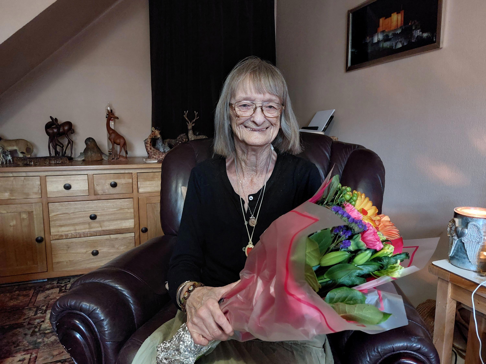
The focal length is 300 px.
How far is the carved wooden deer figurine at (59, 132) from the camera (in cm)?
244.7
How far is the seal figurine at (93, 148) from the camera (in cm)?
241.4
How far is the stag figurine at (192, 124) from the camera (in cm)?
268.9
